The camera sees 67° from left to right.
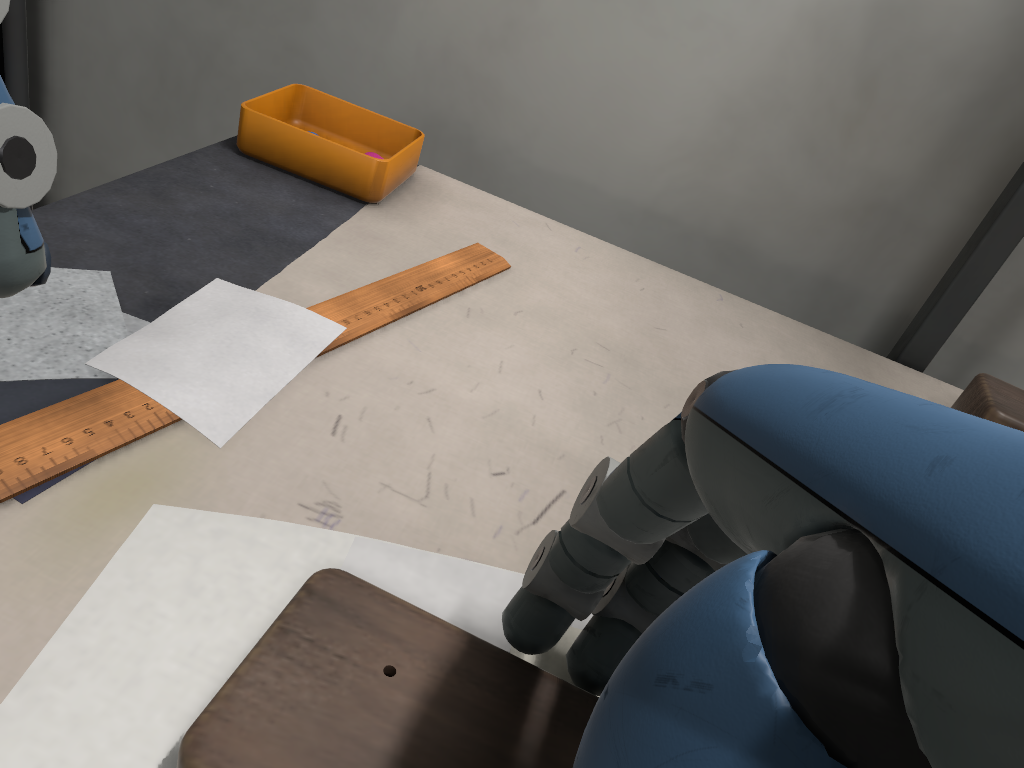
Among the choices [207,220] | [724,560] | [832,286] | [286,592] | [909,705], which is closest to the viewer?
[909,705]

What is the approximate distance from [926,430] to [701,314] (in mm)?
566

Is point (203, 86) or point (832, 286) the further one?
point (203, 86)

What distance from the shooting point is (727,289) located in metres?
0.828

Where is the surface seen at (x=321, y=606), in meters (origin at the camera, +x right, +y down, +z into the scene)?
(-0.067, 0.078, 0.271)

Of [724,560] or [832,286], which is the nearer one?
[724,560]

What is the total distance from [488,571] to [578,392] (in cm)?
17.9

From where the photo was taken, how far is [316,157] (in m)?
0.623

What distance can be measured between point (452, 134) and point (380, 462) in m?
0.532

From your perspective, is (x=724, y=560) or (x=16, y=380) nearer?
(x=724, y=560)

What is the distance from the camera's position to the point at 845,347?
710 millimetres

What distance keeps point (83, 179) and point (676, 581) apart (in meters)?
0.981

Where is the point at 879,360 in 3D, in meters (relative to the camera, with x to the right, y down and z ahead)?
(0.338, -0.022, 0.710)

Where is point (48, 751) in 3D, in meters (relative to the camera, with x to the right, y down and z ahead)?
(-0.144, 0.114, 0.239)

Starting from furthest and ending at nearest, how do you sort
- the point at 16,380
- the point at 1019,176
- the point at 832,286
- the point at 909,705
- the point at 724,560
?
the point at 832,286 → the point at 1019,176 → the point at 16,380 → the point at 724,560 → the point at 909,705

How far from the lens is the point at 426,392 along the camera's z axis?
1.483ft

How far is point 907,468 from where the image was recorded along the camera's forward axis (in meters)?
0.110

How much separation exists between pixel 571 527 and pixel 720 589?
14.9cm

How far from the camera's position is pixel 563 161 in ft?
2.653

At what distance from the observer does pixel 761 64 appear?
717 mm

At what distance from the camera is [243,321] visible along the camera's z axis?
44.2 centimetres

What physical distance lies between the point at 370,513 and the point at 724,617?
26.8 centimetres

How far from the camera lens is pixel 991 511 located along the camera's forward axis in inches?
3.66
